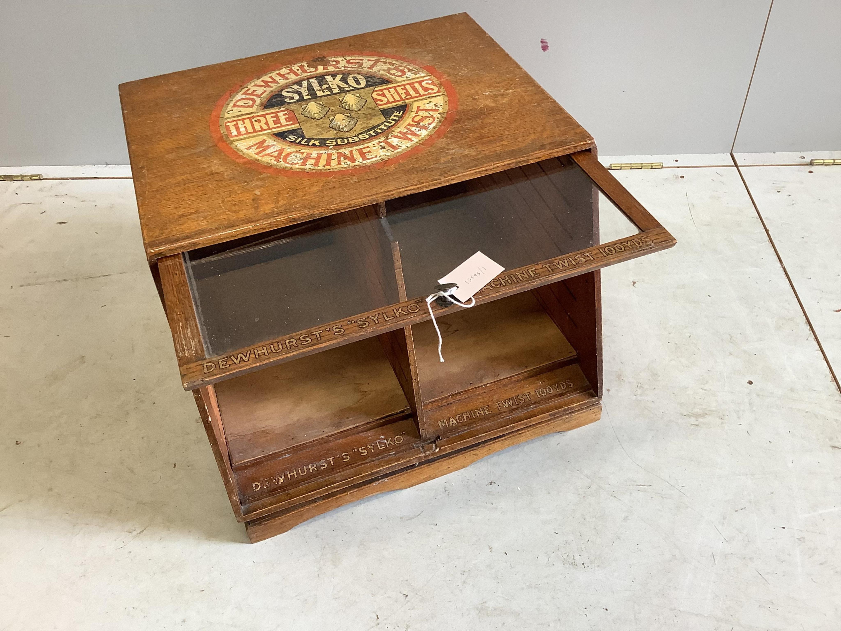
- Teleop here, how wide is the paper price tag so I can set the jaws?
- 0.027 m
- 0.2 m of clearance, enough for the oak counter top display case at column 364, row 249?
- Nope
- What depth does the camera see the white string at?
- 0.988 m
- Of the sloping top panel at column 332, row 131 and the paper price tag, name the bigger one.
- The sloping top panel
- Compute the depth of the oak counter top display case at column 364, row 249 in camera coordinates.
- 1.061 m
